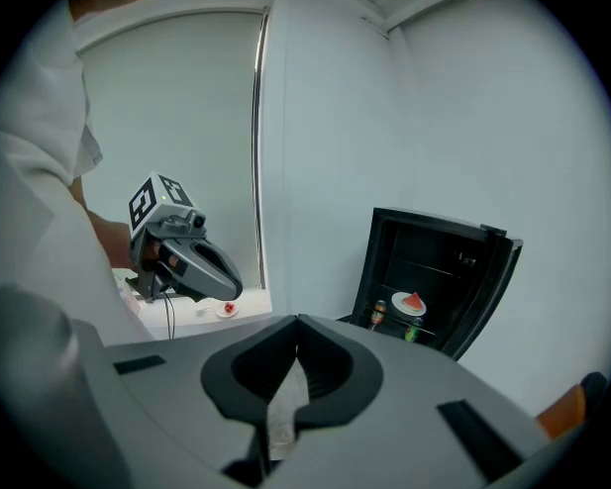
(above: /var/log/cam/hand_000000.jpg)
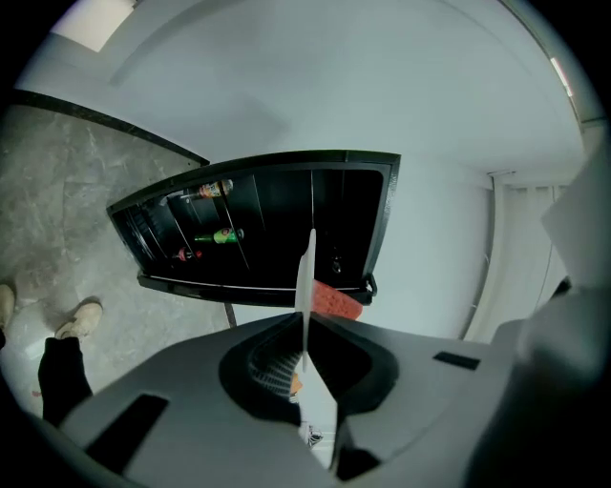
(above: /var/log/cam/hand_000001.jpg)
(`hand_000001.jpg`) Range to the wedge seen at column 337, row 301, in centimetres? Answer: Looks like 14 centimeters.
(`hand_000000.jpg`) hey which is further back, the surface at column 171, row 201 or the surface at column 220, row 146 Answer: The surface at column 220, row 146, it's more distant.
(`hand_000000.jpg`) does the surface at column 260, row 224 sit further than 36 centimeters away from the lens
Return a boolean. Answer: true
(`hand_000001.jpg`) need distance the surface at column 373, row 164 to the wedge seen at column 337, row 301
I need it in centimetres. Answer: About 26 centimeters, straight-line.
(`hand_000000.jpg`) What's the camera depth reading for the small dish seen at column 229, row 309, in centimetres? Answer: Looks like 88 centimeters.
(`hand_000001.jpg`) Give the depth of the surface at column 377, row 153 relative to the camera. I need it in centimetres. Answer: 23 centimeters, roughly.
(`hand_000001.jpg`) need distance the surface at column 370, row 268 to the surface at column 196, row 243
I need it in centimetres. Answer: 69 centimeters
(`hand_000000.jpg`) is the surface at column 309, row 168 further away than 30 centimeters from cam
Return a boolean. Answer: true
